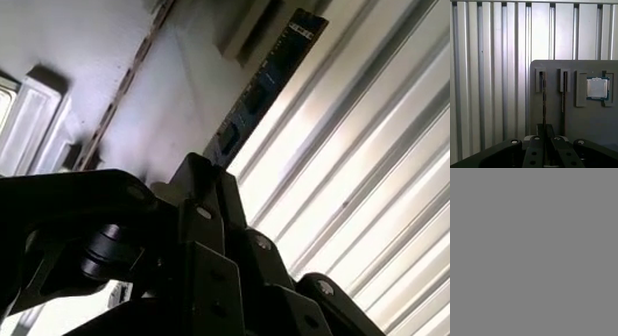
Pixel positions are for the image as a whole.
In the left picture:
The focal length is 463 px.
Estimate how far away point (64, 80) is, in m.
0.206
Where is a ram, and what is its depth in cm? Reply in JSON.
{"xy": [268, 72], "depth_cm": 15.0}
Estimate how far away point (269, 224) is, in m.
0.250
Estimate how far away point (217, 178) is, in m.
0.146
